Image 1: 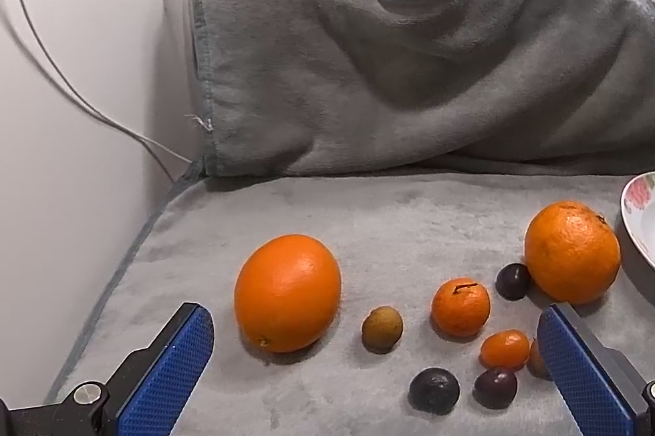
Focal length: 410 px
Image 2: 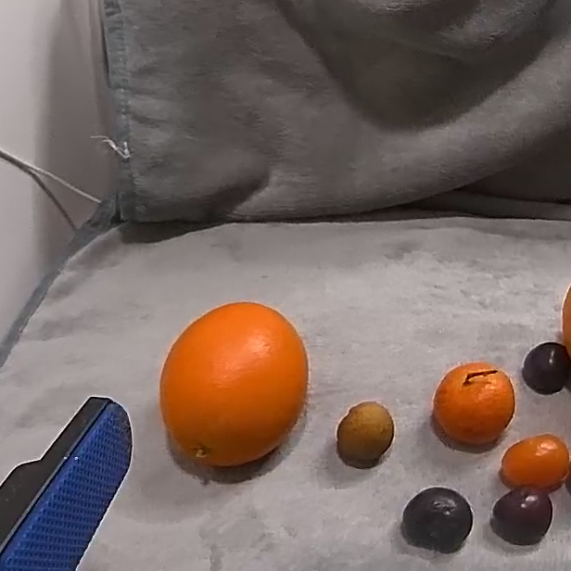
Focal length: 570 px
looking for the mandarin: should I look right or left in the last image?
Right
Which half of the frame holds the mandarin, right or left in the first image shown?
Right
